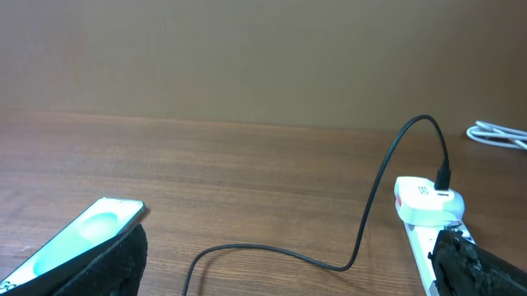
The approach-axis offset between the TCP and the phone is 8.5 inches.
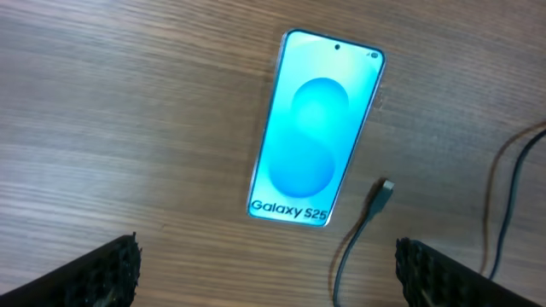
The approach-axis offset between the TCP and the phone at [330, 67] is 4.6 inches.
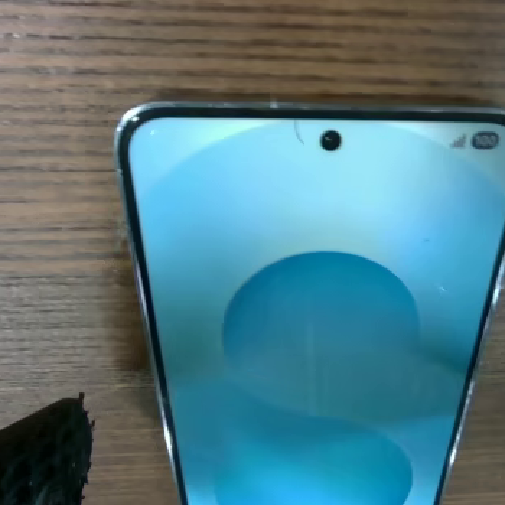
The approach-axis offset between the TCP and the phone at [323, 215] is 0.3 inches.
